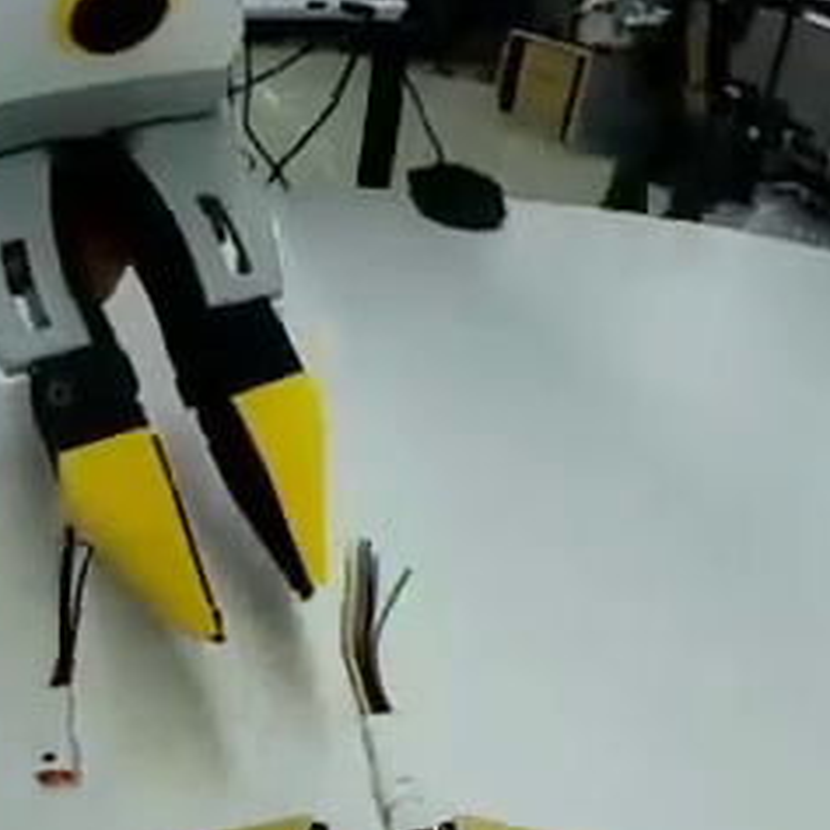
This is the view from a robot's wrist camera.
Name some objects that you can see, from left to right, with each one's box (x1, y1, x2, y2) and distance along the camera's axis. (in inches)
- wire cable connector: [35, 525, 91, 788]; 6.5 in
- black computer mouse: [406, 161, 508, 231]; 19.8 in

